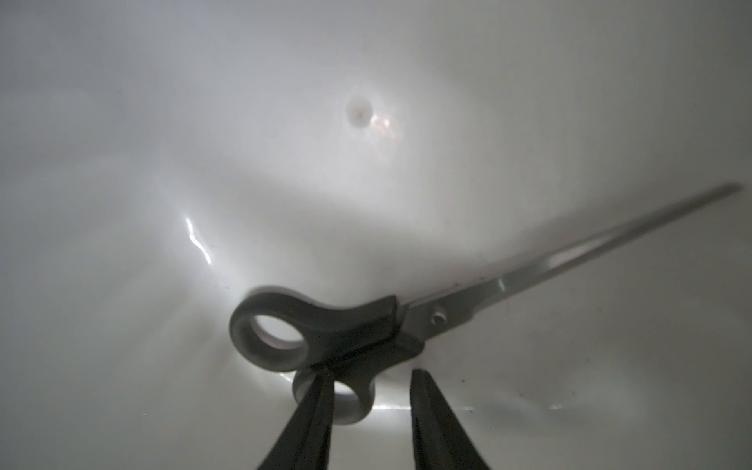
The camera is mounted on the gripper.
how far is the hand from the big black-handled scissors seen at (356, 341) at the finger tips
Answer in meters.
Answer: ~0.016 meters.
